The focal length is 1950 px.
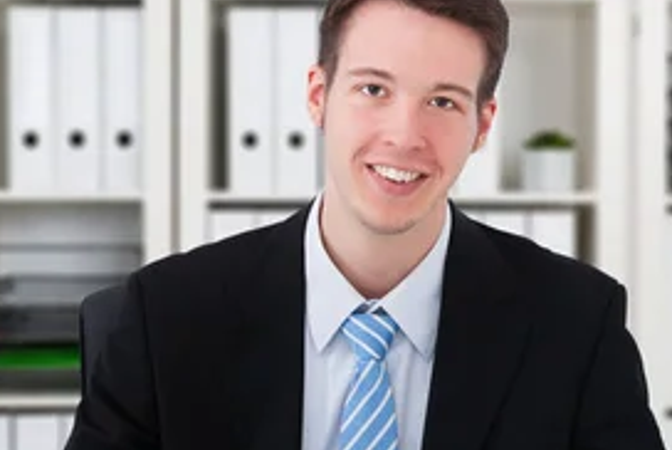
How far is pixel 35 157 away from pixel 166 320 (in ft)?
5.68

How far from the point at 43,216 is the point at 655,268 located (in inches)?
49.4

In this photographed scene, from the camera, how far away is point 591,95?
12.4 feet

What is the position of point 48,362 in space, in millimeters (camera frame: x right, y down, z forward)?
(-545, 260, 3707)

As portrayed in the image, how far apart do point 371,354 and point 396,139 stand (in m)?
0.22

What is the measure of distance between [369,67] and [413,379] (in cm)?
33

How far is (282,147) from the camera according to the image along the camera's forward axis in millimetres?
3672

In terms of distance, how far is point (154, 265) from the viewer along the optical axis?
2.08 metres

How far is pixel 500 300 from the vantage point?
2.05 m

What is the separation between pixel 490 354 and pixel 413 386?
0.28 ft

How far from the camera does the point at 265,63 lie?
3.67 m

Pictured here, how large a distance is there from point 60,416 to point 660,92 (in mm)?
1281

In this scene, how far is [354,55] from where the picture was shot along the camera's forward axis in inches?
78.9

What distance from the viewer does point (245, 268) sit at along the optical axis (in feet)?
6.79

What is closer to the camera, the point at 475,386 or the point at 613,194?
the point at 475,386

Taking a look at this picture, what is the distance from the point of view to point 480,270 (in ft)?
6.78

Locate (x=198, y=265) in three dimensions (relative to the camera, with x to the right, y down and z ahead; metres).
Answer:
(-0.15, 0.04, 2.08)

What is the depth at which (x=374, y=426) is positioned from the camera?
1.96m

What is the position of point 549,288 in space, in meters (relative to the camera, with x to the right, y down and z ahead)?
(0.23, 0.07, 2.09)

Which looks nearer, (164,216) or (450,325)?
(450,325)
